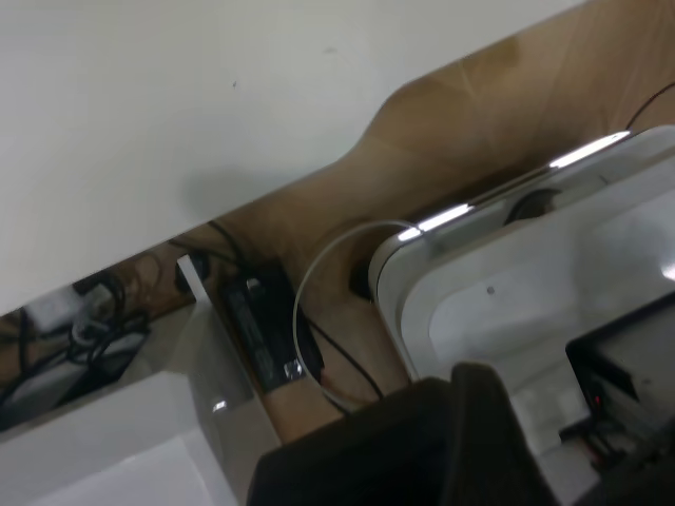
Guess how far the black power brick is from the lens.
1.20m

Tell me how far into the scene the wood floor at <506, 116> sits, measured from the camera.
1.26m

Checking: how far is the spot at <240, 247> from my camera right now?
1.22m

